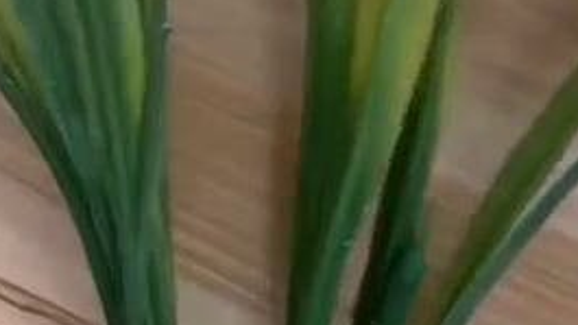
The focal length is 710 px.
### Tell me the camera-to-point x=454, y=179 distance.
9 centimetres

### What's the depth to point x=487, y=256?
9 centimetres

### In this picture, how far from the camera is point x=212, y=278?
10 centimetres

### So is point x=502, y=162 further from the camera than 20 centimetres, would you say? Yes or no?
No

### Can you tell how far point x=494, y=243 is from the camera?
9 centimetres

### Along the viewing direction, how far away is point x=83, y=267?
11 centimetres

